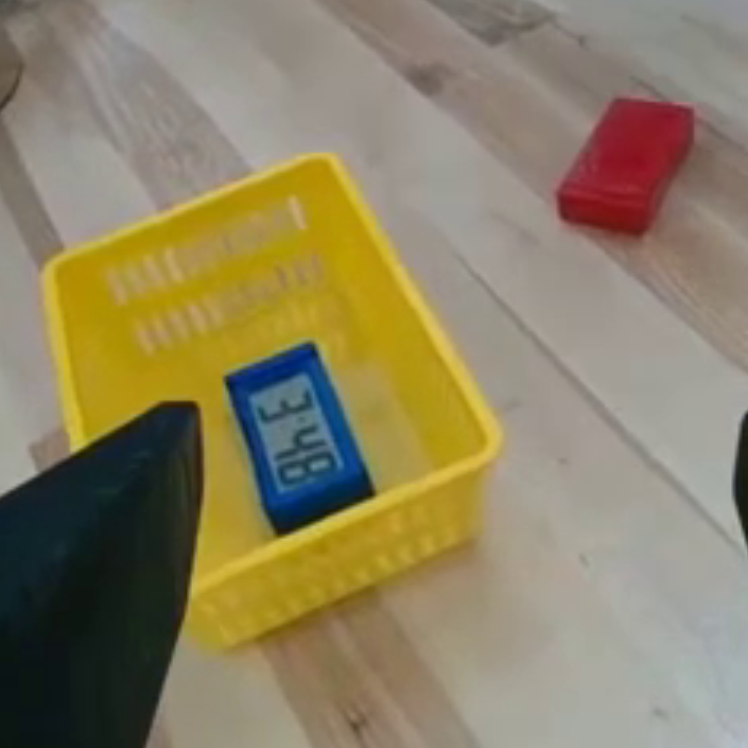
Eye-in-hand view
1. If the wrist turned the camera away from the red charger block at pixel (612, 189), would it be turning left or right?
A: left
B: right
A: left
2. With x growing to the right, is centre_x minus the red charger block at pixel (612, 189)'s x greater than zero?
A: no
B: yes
A: no
